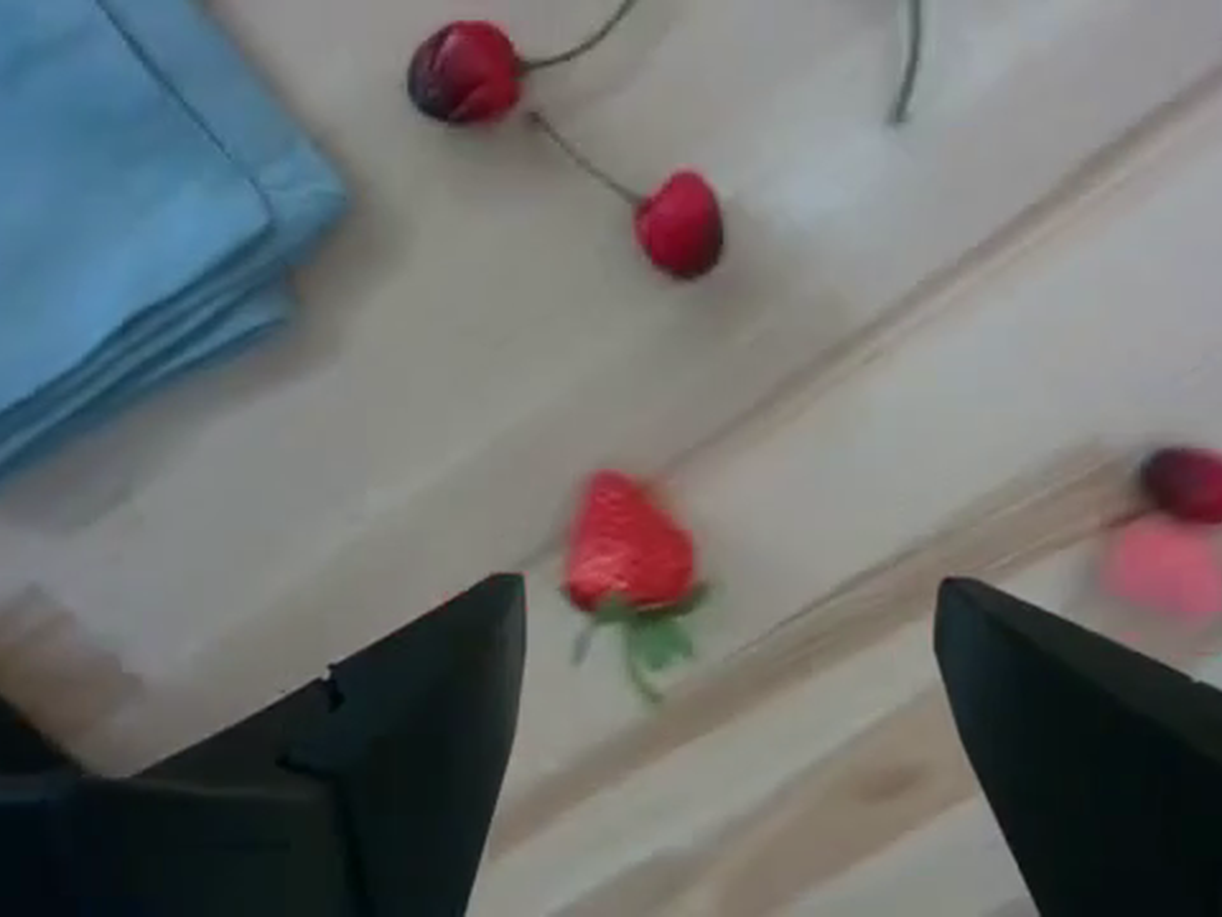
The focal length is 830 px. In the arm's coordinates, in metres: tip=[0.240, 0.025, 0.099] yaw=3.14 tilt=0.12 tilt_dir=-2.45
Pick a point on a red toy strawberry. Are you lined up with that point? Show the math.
Red toy strawberry: at (632, 587)
Going straight down, the gripper lands at: (664, 433)
Error right in the image ≈ -0.010 m
Error up in the image ≈ -0.030 m
Image right, in the arm's axes = (cos(yaw), sin(yaw)) = (cos(3.14), sin(3.14)) = (-1.000, 0.002)
Image up, in the arm's axes = (-sin(yaw), cos(yaw)) = (-0.002, -1.000)
Move = error right × image right + error up × image up = -0.010 × (-1.000, 0.002) + (-0.030) × (-0.002, -1.000) = (0.010, 0.030) m
New position = tip + move = (0.240, 0.025) + (0.010, 0.030) = (0.250, 0.055) m
Length of the move = √(0.010² + 0.030²) = 0.032 m
Lined up (within 0.02 m)? 0.032 ≥ 0.02, so no
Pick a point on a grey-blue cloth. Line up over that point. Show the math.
Grey-blue cloth: at (87, 192)
Going straight down, the gripper lands at: (664, 433)
Error right in the image ≈ -0.123 m
Error up in the image ≈ 0.057 m
Image right, in the arm's axes = (cos(yaw), sin(yaw)) = (cos(3.14), sin(3.14)) = (-1.000, 0.002)
Image up, in the arm's axes = (-sin(yaw), cos(yaw)) = (-0.002, -1.000)
Move = error right × image right + error up × image up = -0.123 × (-1.000, 0.002) + 0.057 × (-0.002, -1.000) = (0.123, -0.057) m
New position = tip + move = (0.240, 0.025) + (0.123, -0.057) = (0.363, -0.032) m
Length of the move = √(0.123² + (-0.057)²) = 0.136 m
Lined up before the move (within 0.02 m)? 0.136 ≥ 0.02, so no
